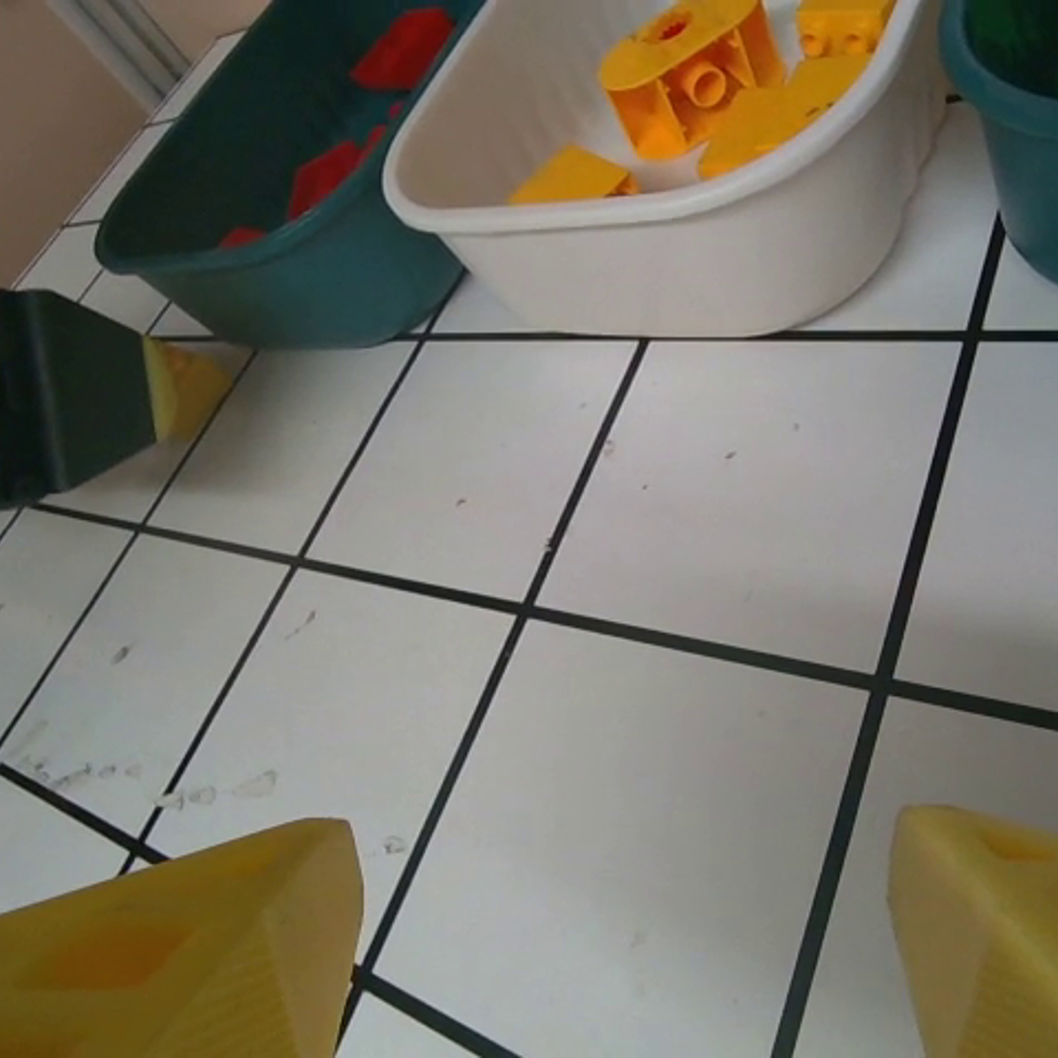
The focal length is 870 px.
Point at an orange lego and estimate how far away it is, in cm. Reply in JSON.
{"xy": [673, 78], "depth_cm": 30.3}
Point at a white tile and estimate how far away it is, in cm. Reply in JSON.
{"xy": [618, 876], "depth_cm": 19.5}
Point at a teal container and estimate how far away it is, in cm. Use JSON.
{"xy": [340, 276], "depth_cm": 30.4}
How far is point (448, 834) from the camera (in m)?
0.219
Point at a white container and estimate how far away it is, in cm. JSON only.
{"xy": [750, 252], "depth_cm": 22.0}
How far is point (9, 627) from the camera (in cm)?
35.6
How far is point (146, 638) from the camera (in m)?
0.313
